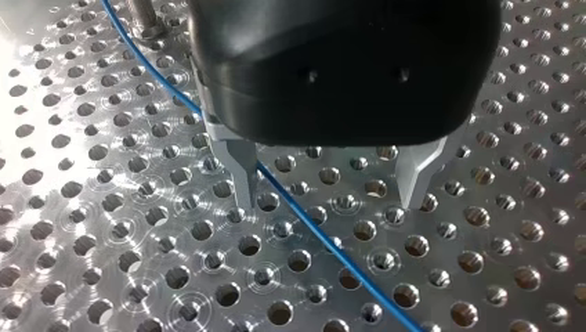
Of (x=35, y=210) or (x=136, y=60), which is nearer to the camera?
(x=35, y=210)

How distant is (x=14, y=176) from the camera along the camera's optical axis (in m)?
0.18

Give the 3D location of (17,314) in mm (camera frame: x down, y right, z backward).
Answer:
(49, -100, -150)

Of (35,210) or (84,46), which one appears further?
(84,46)

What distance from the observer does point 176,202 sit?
173 mm

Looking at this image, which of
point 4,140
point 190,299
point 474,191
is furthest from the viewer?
point 4,140

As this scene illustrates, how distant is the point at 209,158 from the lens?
0.18 m

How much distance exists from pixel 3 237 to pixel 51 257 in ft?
0.08

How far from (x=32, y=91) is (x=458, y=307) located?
0.22 meters

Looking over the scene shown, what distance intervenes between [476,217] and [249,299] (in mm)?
95

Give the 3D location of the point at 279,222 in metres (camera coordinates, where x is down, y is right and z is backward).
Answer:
(0.017, -0.007, -0.168)

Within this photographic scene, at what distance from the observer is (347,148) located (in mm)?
185

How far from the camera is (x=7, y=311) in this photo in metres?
0.15

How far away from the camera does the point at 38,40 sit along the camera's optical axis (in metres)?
0.23

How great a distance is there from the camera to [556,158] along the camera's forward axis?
180mm

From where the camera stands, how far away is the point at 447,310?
0.15 meters

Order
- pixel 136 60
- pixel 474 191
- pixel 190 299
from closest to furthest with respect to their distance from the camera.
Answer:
pixel 190 299, pixel 474 191, pixel 136 60

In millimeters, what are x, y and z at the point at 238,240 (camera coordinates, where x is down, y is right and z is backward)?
(24, -23, -164)

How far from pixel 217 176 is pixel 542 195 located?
0.13 metres

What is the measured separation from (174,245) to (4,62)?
0.487 ft

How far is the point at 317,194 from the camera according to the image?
6.83 inches

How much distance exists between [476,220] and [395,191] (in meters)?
0.03
